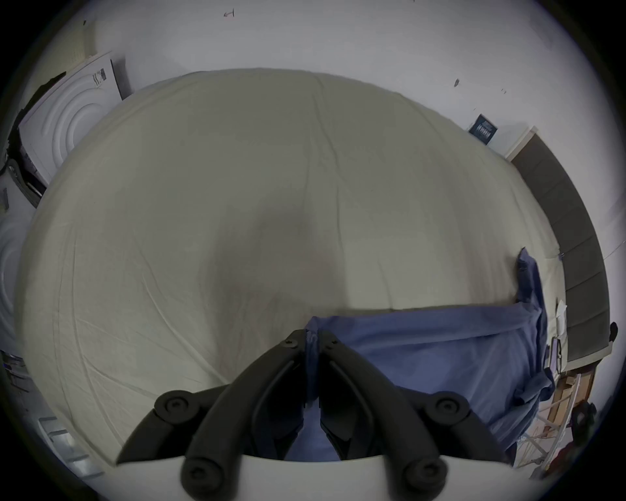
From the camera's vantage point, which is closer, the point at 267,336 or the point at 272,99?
the point at 267,336

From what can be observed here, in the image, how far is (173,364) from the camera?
0.102 meters

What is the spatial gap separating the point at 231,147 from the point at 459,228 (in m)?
0.338

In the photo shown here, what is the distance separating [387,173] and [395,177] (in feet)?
0.044

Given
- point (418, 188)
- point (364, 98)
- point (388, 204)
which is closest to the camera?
point (388, 204)

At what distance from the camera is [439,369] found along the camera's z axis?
0.130 meters

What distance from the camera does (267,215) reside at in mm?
169

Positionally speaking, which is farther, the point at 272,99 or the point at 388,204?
the point at 272,99

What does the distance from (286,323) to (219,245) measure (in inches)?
3.47

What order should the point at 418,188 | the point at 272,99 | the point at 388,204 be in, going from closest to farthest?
the point at 388,204
the point at 418,188
the point at 272,99

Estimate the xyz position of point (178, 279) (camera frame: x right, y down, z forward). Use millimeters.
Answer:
(-116, 24, 131)

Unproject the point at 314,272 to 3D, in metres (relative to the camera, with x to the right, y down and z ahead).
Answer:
(0.001, 0.018, 0.155)

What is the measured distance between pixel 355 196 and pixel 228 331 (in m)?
0.181

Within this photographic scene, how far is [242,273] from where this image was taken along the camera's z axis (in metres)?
0.144

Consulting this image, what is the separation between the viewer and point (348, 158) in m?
0.225

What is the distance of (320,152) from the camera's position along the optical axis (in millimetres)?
220

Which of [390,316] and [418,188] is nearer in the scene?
[390,316]

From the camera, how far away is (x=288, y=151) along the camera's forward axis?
0.211 meters

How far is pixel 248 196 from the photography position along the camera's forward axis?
0.174m

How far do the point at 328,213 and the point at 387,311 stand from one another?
10.9cm

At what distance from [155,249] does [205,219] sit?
60 mm

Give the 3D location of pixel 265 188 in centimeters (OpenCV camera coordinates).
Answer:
(-5.0, -6.6, 18.2)

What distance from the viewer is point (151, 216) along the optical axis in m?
0.147
